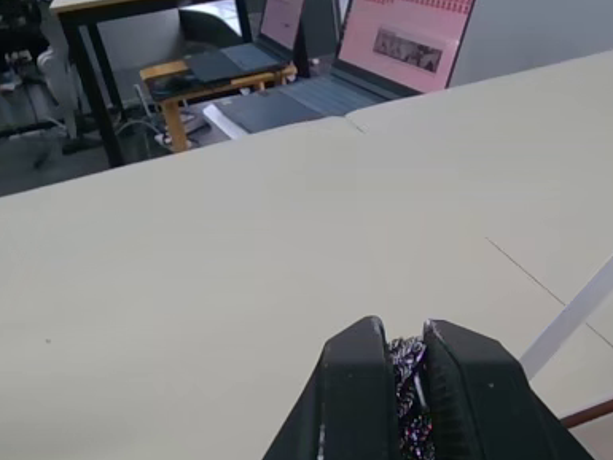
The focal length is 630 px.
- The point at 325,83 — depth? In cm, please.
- About 114.2 centimeters from the camera.
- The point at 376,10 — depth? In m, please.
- Roughly 1.060 meters.
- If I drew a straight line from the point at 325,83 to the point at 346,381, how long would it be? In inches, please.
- Estimated: 43.5 inches.
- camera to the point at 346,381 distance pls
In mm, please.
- Estimated at 74 millimeters.
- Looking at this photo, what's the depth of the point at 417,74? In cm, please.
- Its depth is about 96.2 centimeters.
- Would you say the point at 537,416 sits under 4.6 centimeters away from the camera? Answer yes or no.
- No
